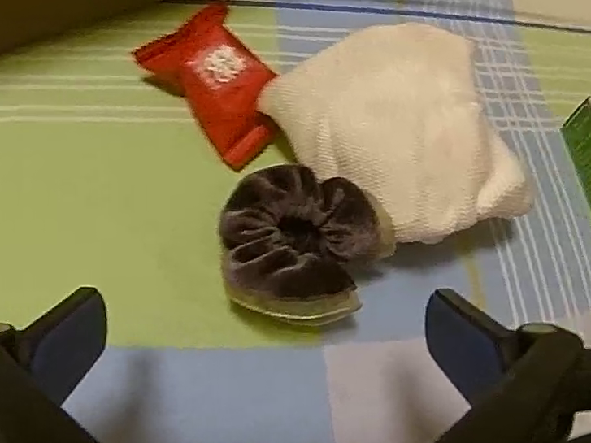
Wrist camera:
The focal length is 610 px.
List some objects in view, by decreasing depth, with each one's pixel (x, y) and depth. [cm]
1. red snack packet: [220, 80], 25.2 cm
2. white cloth: [395, 111], 21.7 cm
3. dark velvet scrunchie: [288, 236], 20.9 cm

